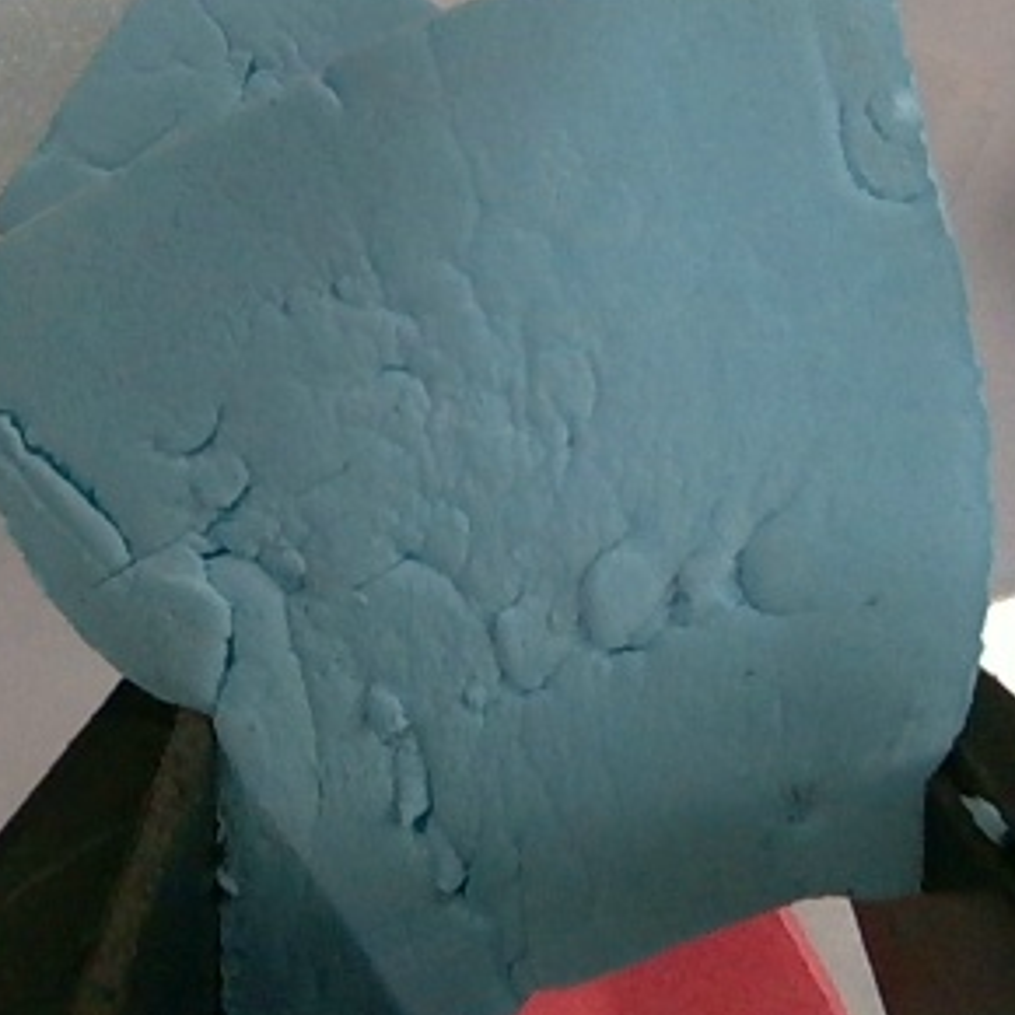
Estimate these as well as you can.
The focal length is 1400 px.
Prompt: Determine whether the held block at (502, 526) is narrower than 37mm. (yes/no)
Response: No.

